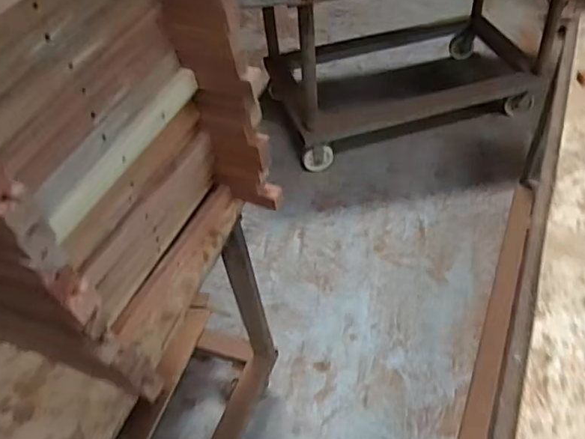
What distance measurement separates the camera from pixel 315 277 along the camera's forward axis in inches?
64.87

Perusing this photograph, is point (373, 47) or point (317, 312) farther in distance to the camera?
point (373, 47)

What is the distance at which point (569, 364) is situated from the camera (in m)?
0.643

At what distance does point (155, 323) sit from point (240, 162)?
28.2 centimetres

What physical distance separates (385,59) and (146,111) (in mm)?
1931

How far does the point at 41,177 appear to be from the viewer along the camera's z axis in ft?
1.760

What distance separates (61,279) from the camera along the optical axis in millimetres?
478

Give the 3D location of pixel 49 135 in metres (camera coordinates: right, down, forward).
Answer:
(-0.236, -0.081, 0.540)

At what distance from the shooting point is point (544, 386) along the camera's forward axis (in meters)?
0.631

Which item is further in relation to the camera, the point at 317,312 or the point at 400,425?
the point at 317,312

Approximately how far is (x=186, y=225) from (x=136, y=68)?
0.950 feet

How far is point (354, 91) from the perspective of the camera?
2205 millimetres

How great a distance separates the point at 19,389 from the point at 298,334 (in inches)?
34.74

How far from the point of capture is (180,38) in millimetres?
743

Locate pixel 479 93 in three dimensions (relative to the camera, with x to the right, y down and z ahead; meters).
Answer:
(0.782, -0.523, 2.068)

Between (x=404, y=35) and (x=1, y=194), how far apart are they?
2.471 m

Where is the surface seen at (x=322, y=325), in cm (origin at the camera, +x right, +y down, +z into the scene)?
(9.6, 32.3, 154.1)

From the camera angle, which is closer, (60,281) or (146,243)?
(60,281)

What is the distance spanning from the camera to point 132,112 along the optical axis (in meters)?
0.634

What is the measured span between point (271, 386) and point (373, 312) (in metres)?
0.377

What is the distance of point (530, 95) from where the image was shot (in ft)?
6.331

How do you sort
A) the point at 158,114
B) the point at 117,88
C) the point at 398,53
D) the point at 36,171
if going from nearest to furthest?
the point at 36,171 < the point at 117,88 < the point at 158,114 < the point at 398,53

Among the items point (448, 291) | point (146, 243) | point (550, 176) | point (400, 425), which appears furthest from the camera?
point (448, 291)
